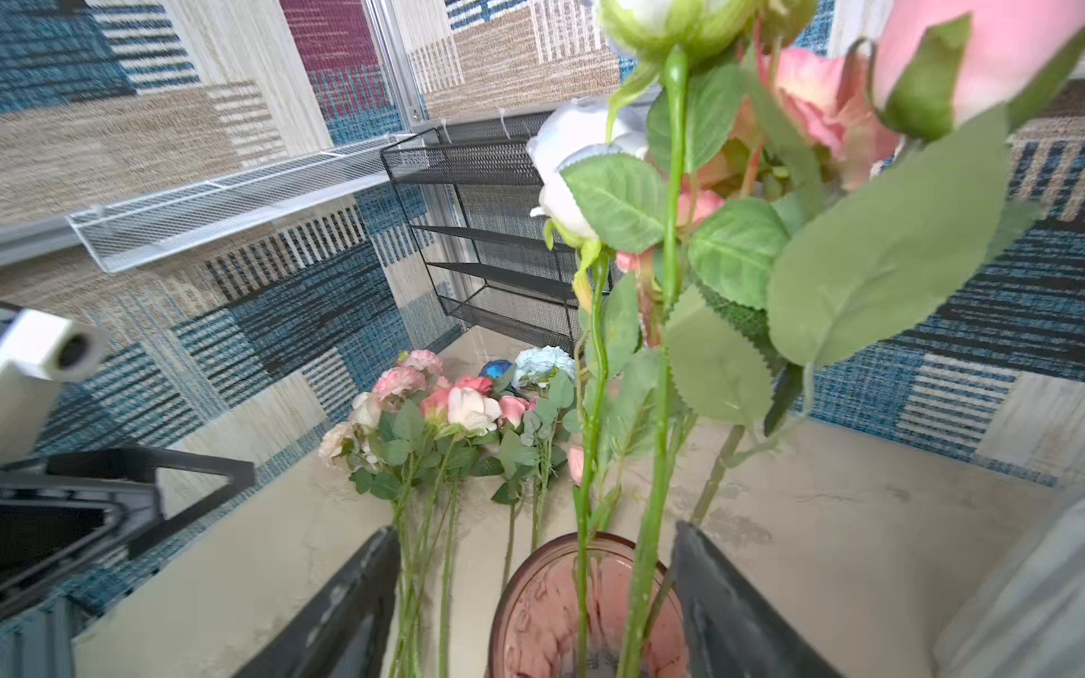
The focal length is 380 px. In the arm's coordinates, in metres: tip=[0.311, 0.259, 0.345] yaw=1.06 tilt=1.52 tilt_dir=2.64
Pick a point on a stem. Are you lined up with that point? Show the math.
Stem: at (676, 69)
Spot straight below the gripper: below the image
Gap right in the image ≈ 0.065 m
Gap up in the image ≈ 0.102 m
Image right, in the arm's axes = (cos(yaw), sin(yaw)) = (cos(1.06), sin(1.06)) = (0.489, 0.872)
Image up, in the arm's axes = (-sin(yaw), cos(yaw)) = (-0.872, 0.489)
Move = gap right * image right + gap up * image up = 0.065 * (0.489, 0.872) + 0.102 * (-0.872, 0.489) = (-0.057, 0.107) m
Goal = tip + move = (0.311, 0.259) + (-0.057, 0.107) = (0.254, 0.366) m
Length of the move = sqrt((-0.057)^2 + 0.107^2) = 0.121 m
Lined up (within 0.02 m)? 0.121 >= 0.02, so no
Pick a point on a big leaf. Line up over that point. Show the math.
Big leaf: at (876, 262)
Spot straight below the gripper: below the image
Gap right in the image ≈ 0.099 m
Gap up in the image ≈ 0.040 m
Image right, in the arm's axes = (cos(yaw), sin(yaw)) = (cos(1.06), sin(1.06)) = (0.489, 0.872)
Image up, in the arm's axes = (-sin(yaw), cos(yaw)) = (-0.872, 0.489)
Move = gap right * image right + gap up * image up = 0.099 * (0.489, 0.872) + 0.040 * (-0.872, 0.489) = (0.014, 0.106) m
Goal = tip + move = (0.311, 0.259) + (0.014, 0.106) = (0.325, 0.365) m
Length of the move = sqrt(0.014^2 + 0.106^2) = 0.107 m
Lined up before moving (within 0.02 m)? 0.107 >= 0.02, so no
